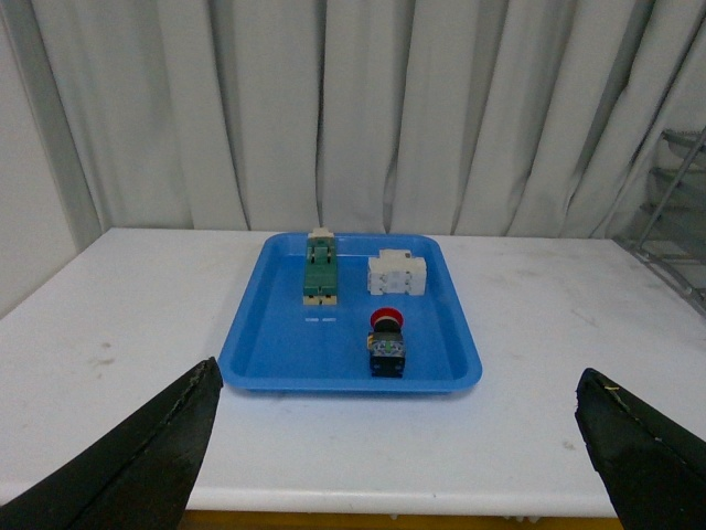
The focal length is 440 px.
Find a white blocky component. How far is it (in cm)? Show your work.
Pixel: (395, 271)
Edge pixels: (369, 271), (426, 273)
Size in pixels = sqrt((426 - 369)**2 + (273 - 271)**2) = 57 px
Actual size ~ 7.5 cm
Depth = focal length * actual size / size in pixels = 440 * 7.5 / 57 = 57.9 cm
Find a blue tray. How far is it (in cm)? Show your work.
Pixel: (285, 345)
Edge pixels: (237, 311), (462, 314)
Size in pixels = sqrt((462 - 237)**2 + (314 - 311)**2) = 225 px
Actual size ~ 25.9 cm
Depth = focal length * actual size / size in pixels = 440 * 25.9 / 225 = 50.6 cm
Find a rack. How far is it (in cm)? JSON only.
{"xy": [670, 245], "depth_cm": 67.5}
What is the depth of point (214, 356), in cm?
48.5
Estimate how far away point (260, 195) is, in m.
0.704
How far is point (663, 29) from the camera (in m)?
0.564
